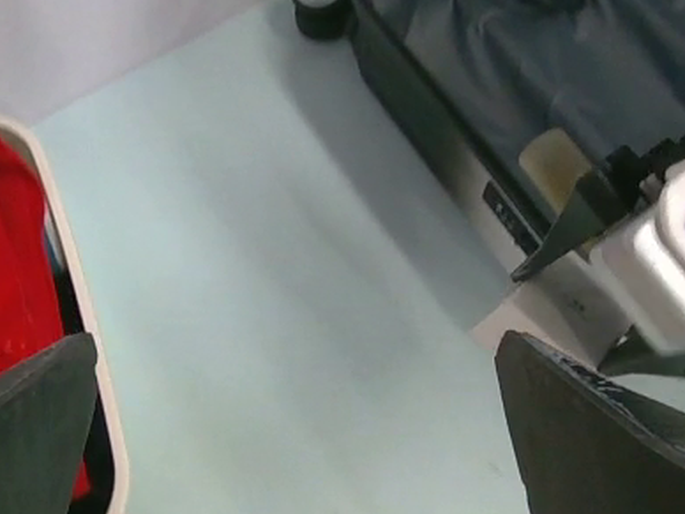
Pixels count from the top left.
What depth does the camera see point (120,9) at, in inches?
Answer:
Roughly 22.3 in.
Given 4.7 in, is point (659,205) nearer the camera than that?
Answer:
no
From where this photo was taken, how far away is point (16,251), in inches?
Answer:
Looks like 17.4 in.
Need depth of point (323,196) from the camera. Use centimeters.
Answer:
It's roughly 58.1 cm from the lens.
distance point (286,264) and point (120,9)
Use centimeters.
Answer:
About 25.6 cm.
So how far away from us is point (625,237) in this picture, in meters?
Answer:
Its depth is about 0.242 m.
